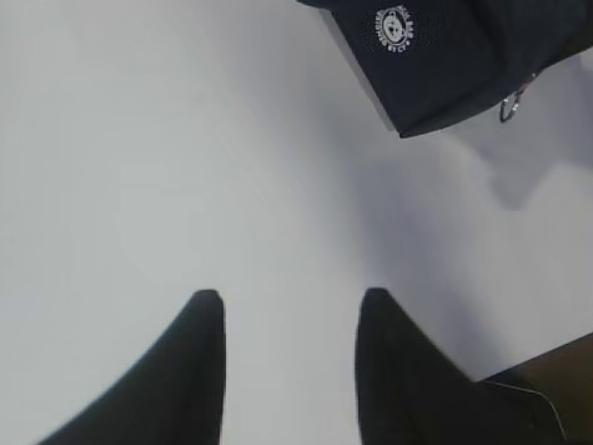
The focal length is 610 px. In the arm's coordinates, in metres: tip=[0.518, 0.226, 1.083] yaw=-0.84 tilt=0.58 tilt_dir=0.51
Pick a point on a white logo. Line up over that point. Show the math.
White logo: at (396, 28)
Where the gripper would land: (219, 309)
Offset right in the image ≈ 0.112 m
Offset up in the image ≈ 0.190 m
Image right, in the arm's axes = (cos(yaw), sin(yaw)) = (cos(-0.84), sin(-0.84)) = (0.667, -0.745)
Image up, in the arm's axes = (-sin(yaw), cos(yaw)) = (0.745, 0.667)
Move = offset right × image right + offset up × image up = 0.112 × (0.667, -0.745) + 0.190 × (0.745, 0.667) = (0.216, 0.043) m
Goal = tip + move = (0.518, 0.226) + (0.216, 0.043) = (0.734, 0.269) m
Distance to move = √(0.216² + 0.043²) = 0.220 m
Lined up already (within 0.02 m)? 0.220 ≥ 0.02, so no
